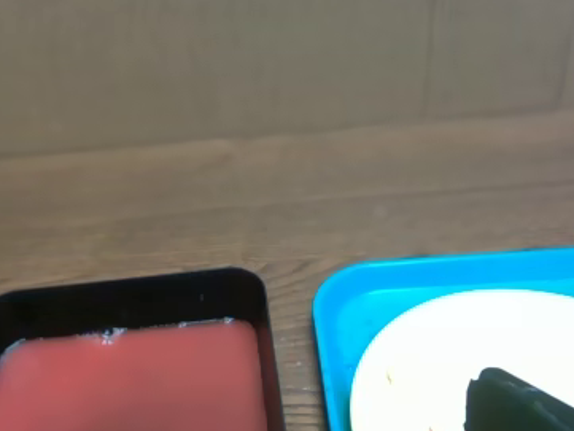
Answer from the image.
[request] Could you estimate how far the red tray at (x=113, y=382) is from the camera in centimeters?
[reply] 30.3 centimeters or so.
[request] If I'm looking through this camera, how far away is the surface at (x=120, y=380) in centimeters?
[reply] 30.4 centimeters.
